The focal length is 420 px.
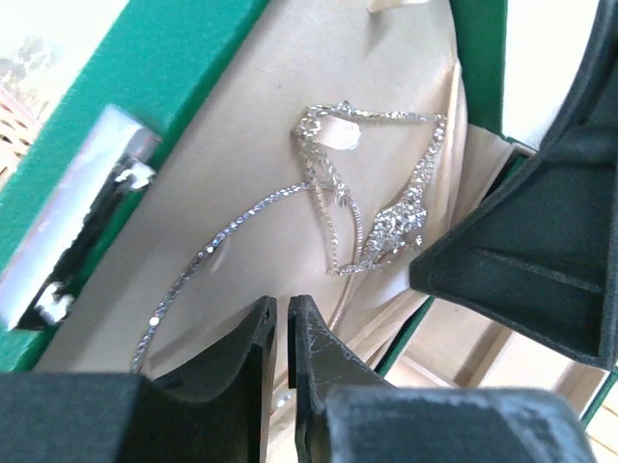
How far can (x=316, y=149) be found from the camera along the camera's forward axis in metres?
0.121

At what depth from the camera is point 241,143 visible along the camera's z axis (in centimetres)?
9.9

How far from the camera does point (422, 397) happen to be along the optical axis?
0.032 m

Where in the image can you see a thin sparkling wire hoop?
(213, 246)

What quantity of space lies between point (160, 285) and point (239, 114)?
0.044 meters

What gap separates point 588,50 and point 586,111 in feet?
0.051

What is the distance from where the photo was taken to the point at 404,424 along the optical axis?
31mm

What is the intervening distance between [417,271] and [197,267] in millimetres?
103

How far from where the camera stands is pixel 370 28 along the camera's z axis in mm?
118

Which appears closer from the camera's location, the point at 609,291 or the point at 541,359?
the point at 609,291

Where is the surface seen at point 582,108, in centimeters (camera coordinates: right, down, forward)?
(7.2, -3.2, 10.8)

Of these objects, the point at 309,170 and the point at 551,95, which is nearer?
the point at 309,170

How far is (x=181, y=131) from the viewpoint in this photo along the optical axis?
0.269 ft

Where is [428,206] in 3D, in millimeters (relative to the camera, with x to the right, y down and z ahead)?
(51, -11, 179)

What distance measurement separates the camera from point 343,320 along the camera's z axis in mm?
176

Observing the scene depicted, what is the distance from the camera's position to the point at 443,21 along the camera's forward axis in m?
0.139

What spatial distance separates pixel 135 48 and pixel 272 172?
48 mm

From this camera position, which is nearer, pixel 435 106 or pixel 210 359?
pixel 210 359
